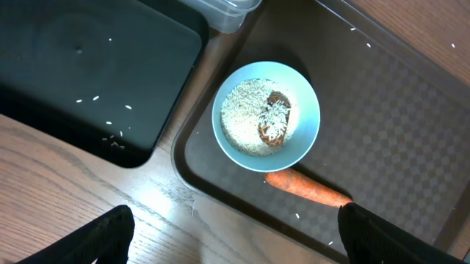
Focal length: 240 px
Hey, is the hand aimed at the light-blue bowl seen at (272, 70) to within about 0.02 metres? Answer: no
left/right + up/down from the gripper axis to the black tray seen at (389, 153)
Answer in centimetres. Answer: right 21.4 centimetres, down 10.0 centimetres
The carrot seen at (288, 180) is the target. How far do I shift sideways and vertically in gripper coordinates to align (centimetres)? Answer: right 6.2 centimetres, down 10.4 centimetres
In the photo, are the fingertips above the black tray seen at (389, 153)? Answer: no
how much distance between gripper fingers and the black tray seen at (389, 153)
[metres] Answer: 0.318 metres
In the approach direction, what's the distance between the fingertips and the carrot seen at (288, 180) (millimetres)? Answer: 160 millimetres
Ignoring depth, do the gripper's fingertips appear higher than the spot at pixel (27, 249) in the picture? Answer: yes
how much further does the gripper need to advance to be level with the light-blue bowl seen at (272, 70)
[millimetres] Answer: 211 millimetres
